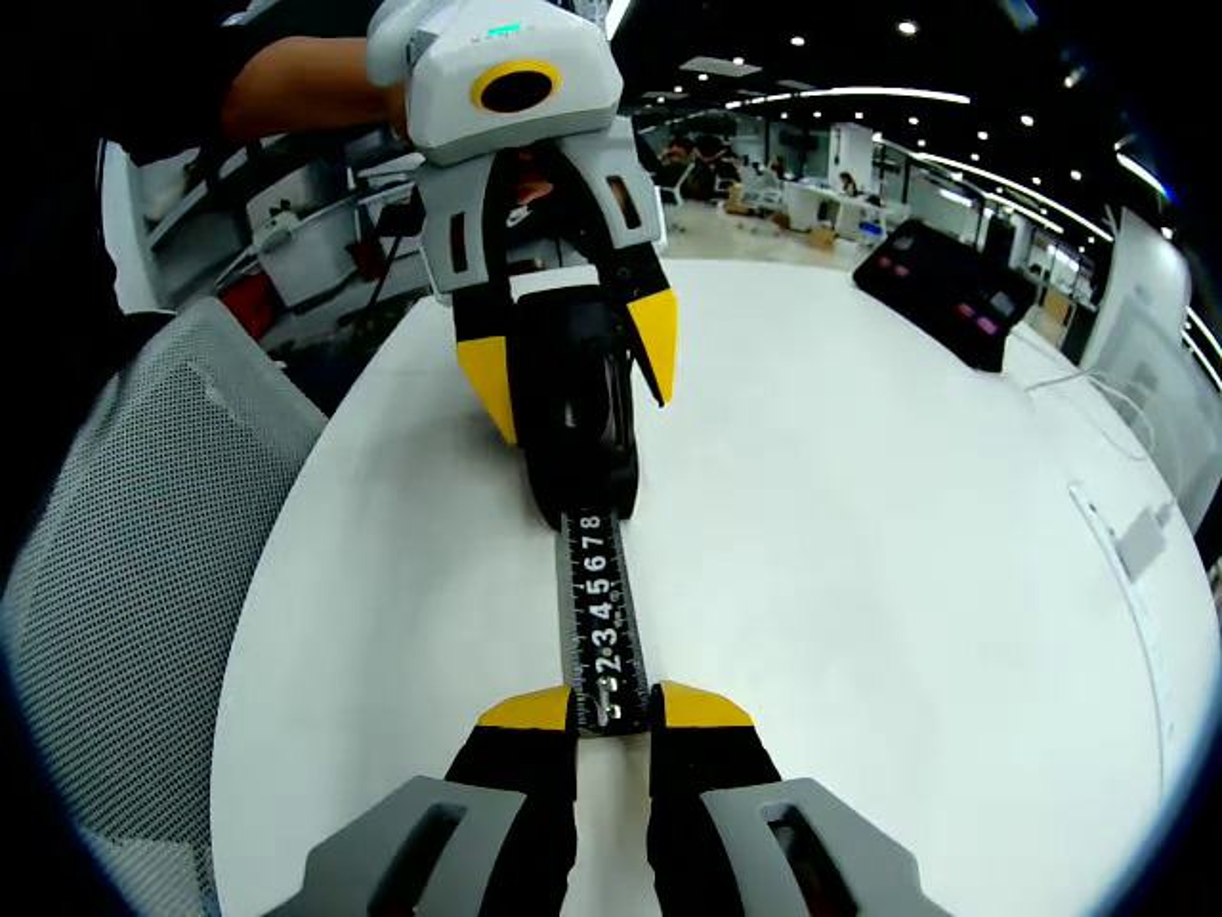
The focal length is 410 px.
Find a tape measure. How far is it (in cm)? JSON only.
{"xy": [608, 679], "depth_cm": 11.5}
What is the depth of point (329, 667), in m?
0.127
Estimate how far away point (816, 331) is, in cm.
29.6
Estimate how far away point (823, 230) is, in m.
3.011
